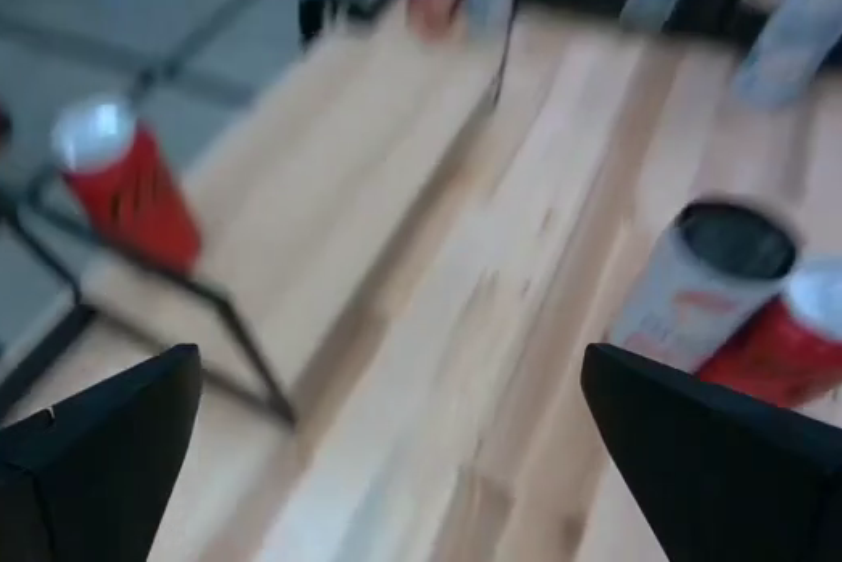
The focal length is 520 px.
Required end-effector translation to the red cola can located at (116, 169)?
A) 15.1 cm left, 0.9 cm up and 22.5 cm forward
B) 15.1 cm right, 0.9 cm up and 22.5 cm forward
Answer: A
